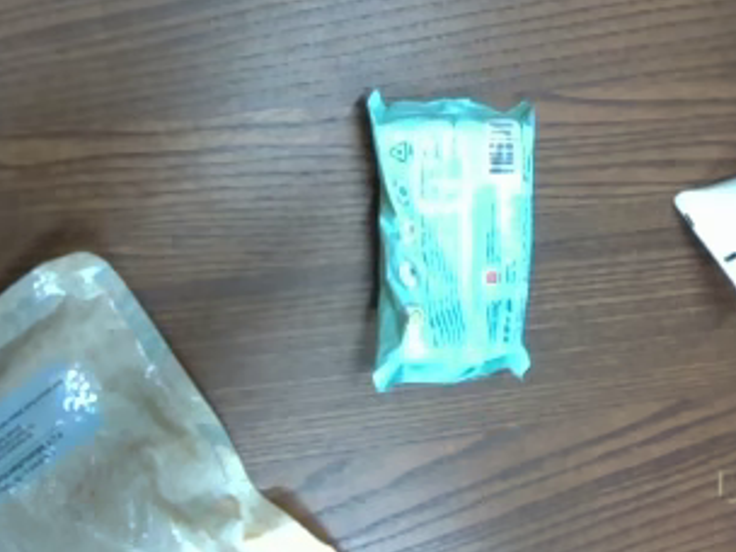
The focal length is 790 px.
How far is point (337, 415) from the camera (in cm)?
36.7
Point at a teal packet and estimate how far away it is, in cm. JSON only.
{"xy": [453, 148], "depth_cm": 34.7}
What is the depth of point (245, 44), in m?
0.35
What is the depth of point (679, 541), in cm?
40.6
